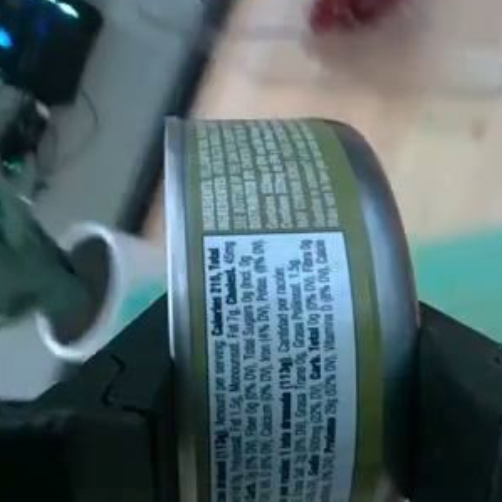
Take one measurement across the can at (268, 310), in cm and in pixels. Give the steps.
True size ~ 3.6 cm
Opposite edges: (170, 310), (418, 310)
Size in the image = 418 - 170 = 248 px
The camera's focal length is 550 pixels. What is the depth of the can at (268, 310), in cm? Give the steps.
Depth = focal length * true size / size in the image = 550 * 3.6 / 248 = 8.0 cm
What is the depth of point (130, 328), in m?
0.083
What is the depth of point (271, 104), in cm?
42.3
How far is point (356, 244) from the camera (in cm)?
8.0
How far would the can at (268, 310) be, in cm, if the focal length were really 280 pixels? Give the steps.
Depth = focal length * true size / size in the image = 280 * 3.6 / 248 = 4.1 cm
